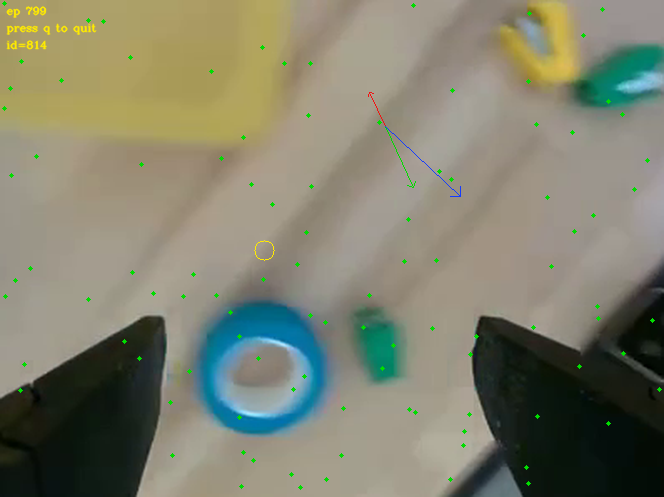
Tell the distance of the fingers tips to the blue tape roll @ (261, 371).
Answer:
0.162 m.
